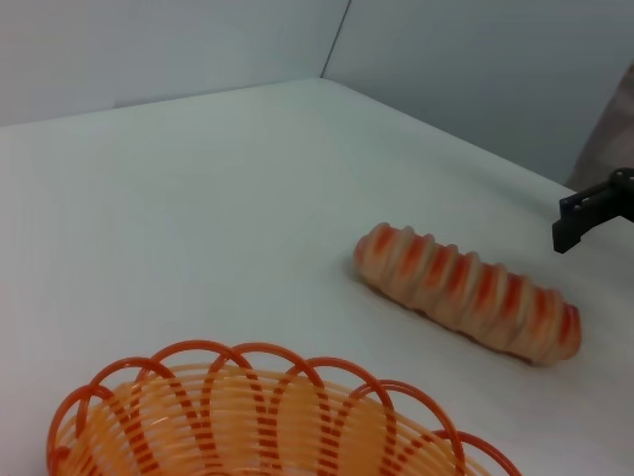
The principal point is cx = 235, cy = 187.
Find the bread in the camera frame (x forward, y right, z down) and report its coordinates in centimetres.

(43.3, 15.0, 6.8)

